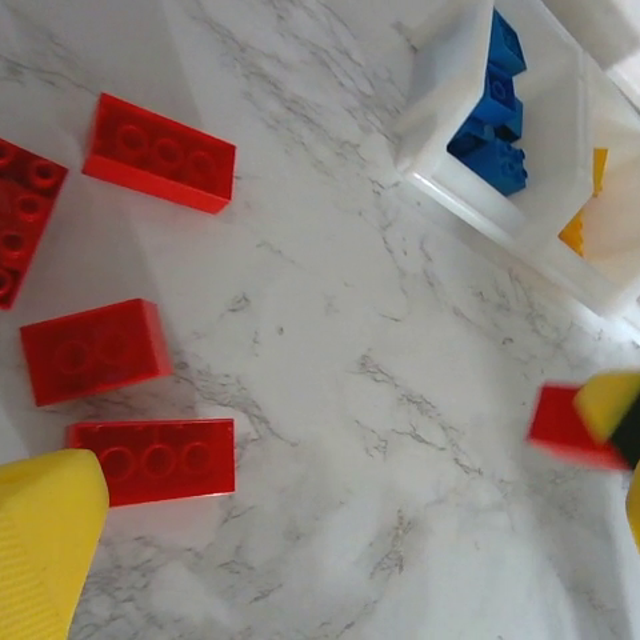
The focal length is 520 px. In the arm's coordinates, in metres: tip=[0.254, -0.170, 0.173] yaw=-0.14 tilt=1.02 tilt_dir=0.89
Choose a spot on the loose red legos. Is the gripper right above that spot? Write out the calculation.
Loose red legos: pixel (152, 459)
Going straight down, the gripper lands at: (127, 476)
Error right in the image ≈ 0.008 m
Error up in the image ≈ 0.006 m
Image right, in the arm's axes = (cos(yaw), sin(yaw)) = (cos(-0.14), sin(-0.14)) = (0.990, -0.140)
Image up, in the arm's axes = (-sin(yaw), cos(yaw)) = (0.140, 0.990)
Move = error right × image right + error up × image up = 0.008 × (0.990, -0.140) + 0.006 × (0.140, 0.990) = (0.009, 0.005) m
Goal = tip + move = (0.254, -0.170) + (0.009, 0.005) = (0.263, -0.165) m
Distance to move = √(0.009² + 0.005²) = 0.010 m
Lined up (within 0.02 m)? 0.010 < 0.02, so yes
